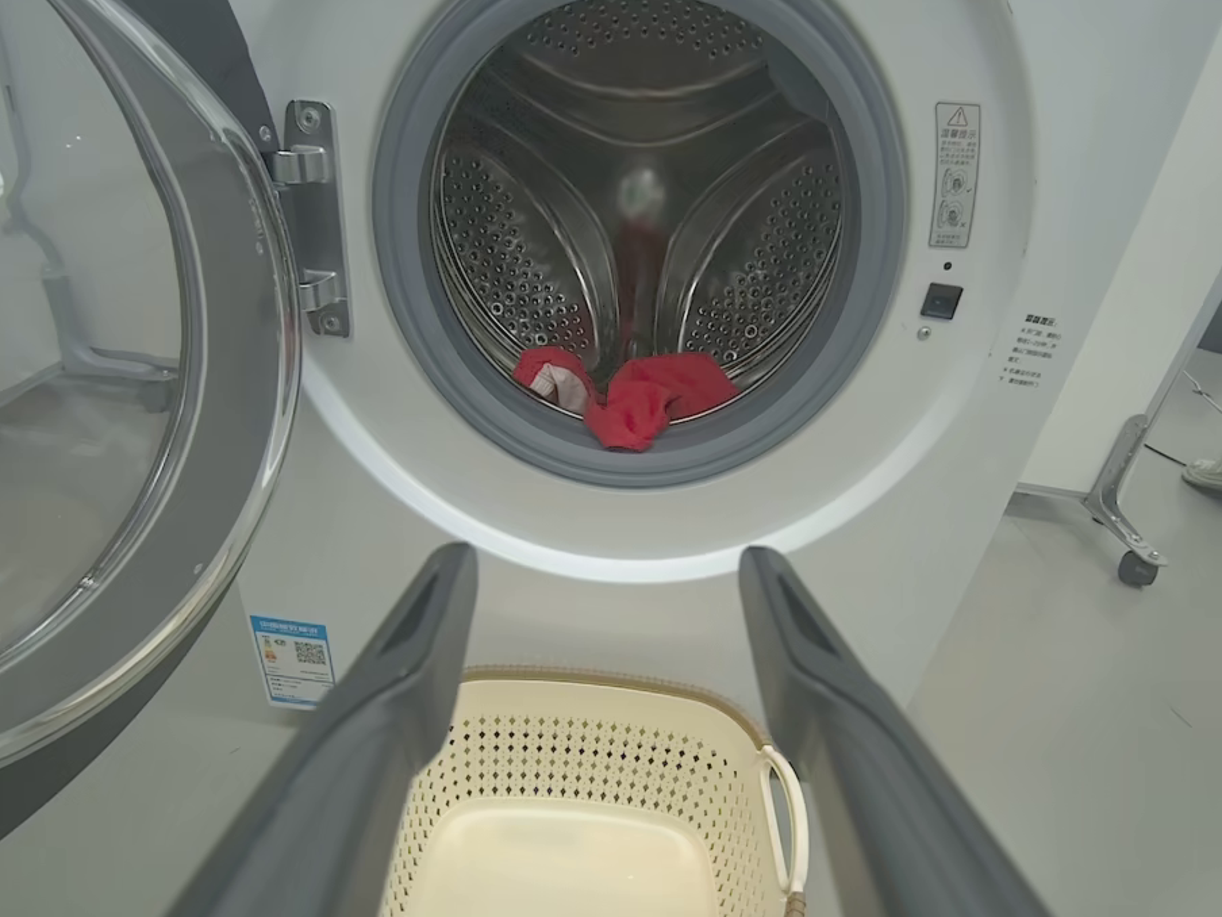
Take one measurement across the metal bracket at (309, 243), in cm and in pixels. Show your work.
True span ≈ 13.7 cm
Endpoints: (297, 100), (318, 333)
Apparent span = √((318 - 297)² + (333 - 100)²) = 234 px
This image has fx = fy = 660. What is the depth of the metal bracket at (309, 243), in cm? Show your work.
Depth = focal length · true span / apparent span = 660 · 13.7 / 234 = 38.6 cm
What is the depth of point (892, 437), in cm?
46.4
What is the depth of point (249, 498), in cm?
28.1
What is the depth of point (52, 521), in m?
0.270
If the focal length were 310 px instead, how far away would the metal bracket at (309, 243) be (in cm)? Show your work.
Depth = focal length · true span / apparent span = 310 · 13.7 / 234 = 18.1 cm
